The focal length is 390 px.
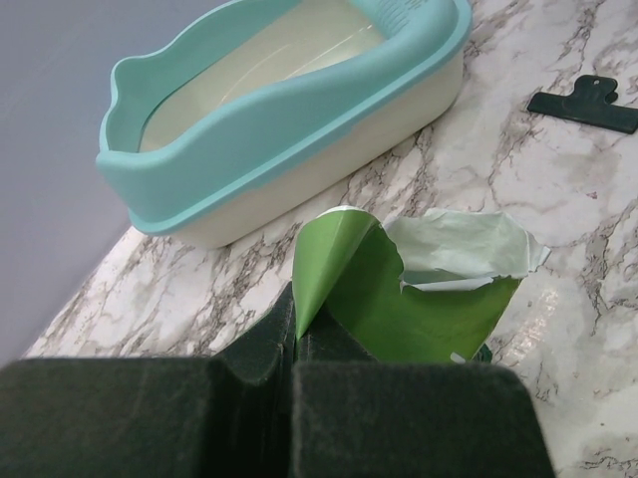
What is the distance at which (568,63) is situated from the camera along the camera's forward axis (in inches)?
16.63

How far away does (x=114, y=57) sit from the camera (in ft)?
1.883

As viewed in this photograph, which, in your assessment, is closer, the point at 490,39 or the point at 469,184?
the point at 469,184

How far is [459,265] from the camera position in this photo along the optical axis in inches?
7.92

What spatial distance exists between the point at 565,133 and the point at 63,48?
63.3 centimetres

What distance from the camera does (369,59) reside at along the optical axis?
0.385m

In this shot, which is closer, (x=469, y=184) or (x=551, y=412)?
(x=551, y=412)

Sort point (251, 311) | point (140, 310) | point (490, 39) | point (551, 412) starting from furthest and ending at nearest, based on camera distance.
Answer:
point (140, 310), point (490, 39), point (251, 311), point (551, 412)

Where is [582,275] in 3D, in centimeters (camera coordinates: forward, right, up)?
(31.2, 21.1, -2.6)

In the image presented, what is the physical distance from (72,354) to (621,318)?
663mm

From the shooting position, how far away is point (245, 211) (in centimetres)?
46.5

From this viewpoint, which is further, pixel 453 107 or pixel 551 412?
pixel 453 107

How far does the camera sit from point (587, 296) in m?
0.304

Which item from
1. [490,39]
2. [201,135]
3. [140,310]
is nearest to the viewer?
[201,135]

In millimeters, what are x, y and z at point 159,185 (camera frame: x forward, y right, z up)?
(418, -175, 62)

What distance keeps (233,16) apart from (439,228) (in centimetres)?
52.1

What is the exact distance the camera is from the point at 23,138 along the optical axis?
535 mm

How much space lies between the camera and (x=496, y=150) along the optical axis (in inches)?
16.09

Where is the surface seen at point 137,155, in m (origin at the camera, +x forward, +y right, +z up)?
(0.406, -0.193, 0.092)

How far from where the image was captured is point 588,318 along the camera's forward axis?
0.296m

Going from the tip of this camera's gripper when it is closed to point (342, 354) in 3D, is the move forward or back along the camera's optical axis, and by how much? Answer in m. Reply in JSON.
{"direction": "back", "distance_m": 0.067}

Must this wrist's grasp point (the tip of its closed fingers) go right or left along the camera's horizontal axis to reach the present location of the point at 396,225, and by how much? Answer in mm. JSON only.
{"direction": "right", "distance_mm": 46}

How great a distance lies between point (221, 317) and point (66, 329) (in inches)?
12.52

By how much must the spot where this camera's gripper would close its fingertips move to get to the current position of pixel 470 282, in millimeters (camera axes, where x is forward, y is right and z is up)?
(13, 68, 3)

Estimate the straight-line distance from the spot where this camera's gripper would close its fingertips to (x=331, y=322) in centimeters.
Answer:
4.6

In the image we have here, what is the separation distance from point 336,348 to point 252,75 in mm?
648

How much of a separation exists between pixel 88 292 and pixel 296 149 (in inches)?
17.91
